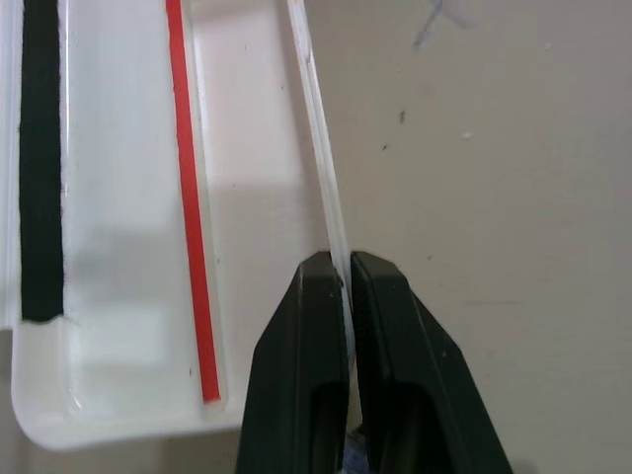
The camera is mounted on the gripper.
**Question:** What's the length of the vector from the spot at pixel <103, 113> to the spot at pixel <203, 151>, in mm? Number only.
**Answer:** 39

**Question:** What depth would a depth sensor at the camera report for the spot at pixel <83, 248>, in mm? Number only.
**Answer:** 126

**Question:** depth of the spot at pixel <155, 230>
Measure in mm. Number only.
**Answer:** 126

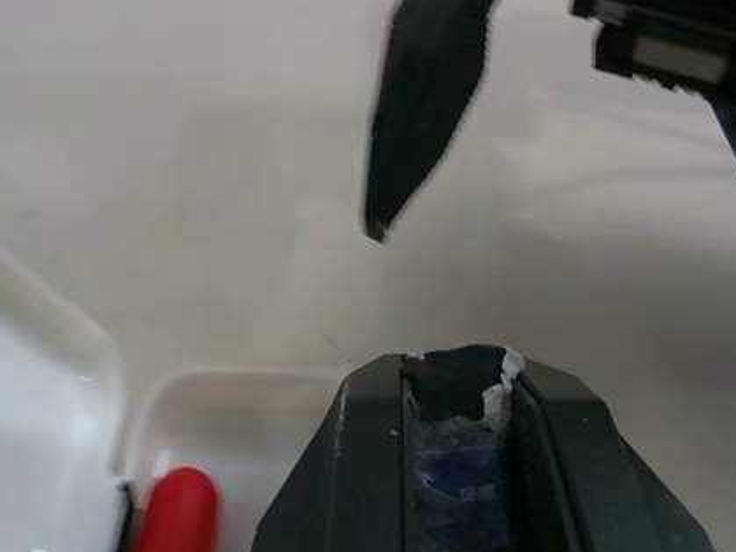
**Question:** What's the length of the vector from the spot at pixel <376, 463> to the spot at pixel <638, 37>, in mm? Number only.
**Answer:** 106

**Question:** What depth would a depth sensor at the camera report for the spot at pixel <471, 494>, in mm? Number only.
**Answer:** 74

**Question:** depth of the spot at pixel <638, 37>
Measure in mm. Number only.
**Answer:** 134

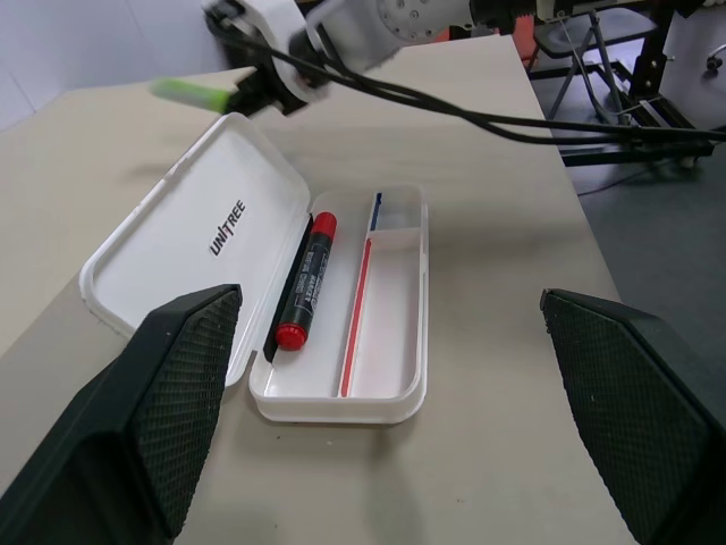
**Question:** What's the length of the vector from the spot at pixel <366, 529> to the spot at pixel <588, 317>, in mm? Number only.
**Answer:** 141

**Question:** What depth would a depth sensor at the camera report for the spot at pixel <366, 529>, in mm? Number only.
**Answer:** 179

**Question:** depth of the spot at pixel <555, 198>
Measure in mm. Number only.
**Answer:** 324

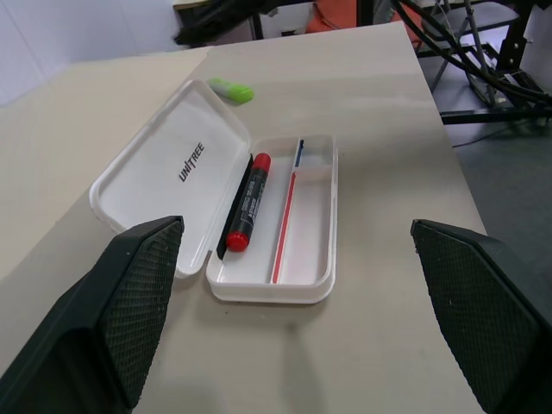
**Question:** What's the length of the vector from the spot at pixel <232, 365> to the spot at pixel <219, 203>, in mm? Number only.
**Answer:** 126

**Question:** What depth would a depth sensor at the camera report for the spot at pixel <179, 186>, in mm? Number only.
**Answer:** 245

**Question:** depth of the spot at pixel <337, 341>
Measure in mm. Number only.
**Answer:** 190

